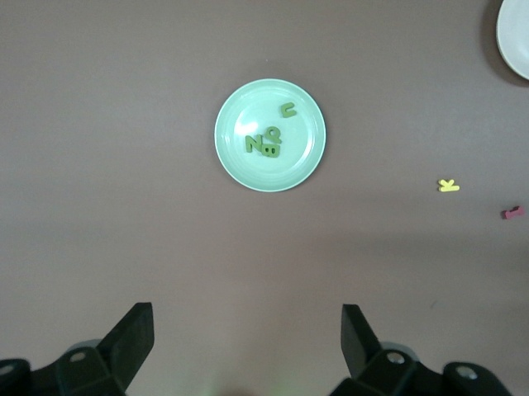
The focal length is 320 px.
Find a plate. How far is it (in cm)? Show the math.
Pixel: (270, 125)
Edges: (270, 79), (270, 191)
Size in pixels = 191 - 79 = 112 px
True size: about 20.0 cm
Depth = focal length * true size / size in pixels = 320 * 20.0 / 112 = 57.1 cm
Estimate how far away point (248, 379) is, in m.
0.679
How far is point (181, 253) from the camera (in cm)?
64.4
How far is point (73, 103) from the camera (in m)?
0.608
